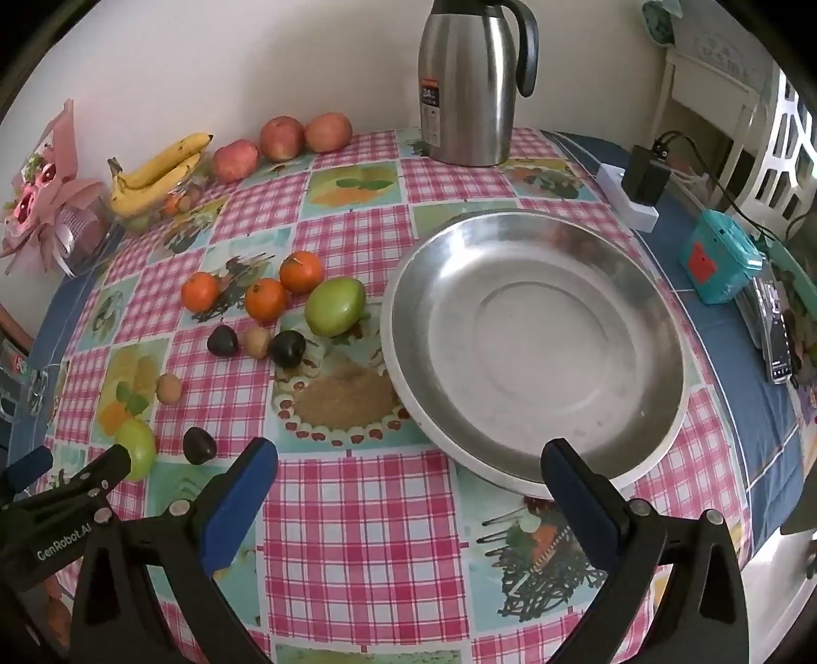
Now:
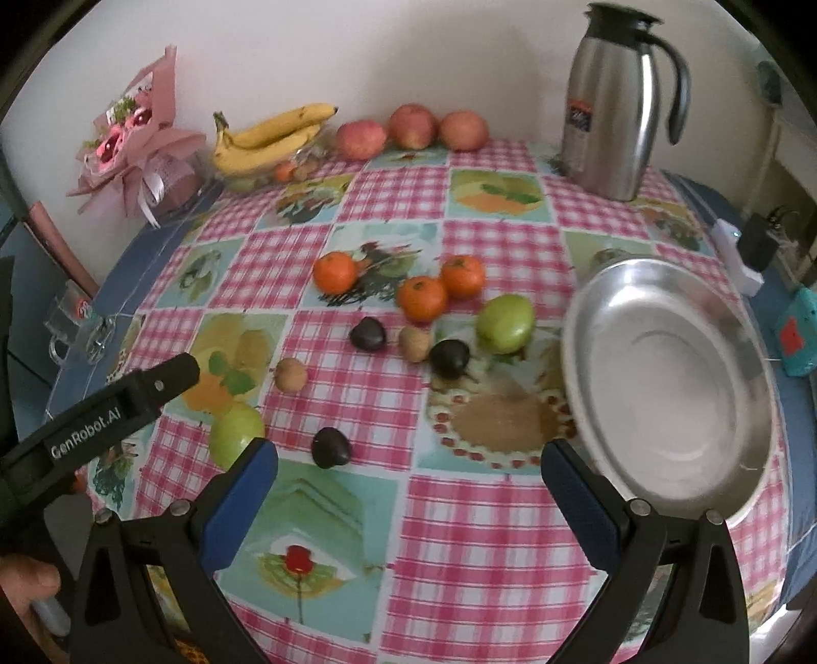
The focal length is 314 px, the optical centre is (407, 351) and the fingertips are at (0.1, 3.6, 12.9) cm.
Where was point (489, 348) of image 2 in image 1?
[320, 332]
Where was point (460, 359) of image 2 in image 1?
[291, 348]
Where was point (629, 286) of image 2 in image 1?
[472, 245]
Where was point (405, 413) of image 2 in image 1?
[256, 405]
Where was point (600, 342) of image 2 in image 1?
[440, 306]
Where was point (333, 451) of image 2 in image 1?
[199, 448]
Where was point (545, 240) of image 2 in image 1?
[393, 220]
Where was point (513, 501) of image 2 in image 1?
[359, 476]
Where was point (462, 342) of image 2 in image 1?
[297, 333]
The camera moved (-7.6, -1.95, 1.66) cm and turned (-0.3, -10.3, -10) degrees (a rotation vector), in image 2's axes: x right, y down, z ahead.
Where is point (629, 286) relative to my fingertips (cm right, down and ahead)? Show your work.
Match in image 1: (472, 245)
Lens distortion: too large to triangulate
Depth by eye ≈ 22.1 cm
Right of the camera ≈ 19.6 cm
Down from the camera ≈ -5.7 cm
Offset = (right, down, depth) − fingertips = (19.6, -5.7, 22.1) − (0.1, 3.6, 12.9) = (19.5, -9.3, 9.2) cm
Between the fingers? no
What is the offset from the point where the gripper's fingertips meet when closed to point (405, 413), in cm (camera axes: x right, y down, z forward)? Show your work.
Match in image 1: (256, 405)
Lens distortion: too large to triangulate
Depth by eye ≈ 21.0 cm
Right of the camera = (x − centre x) × depth / focal length = (405 − 407) × 21.0 / 314 = -0.1 cm
Down from the camera = (y − centre y) × depth / focal length = (413 − 351) × 21.0 / 314 = 4.1 cm
Offset = (right, down, depth) − fingertips = (-0.1, 4.1, 21.0) − (0.1, 3.6, 12.9) = (-0.2, 0.5, 8.1) cm
Between the fingers? no
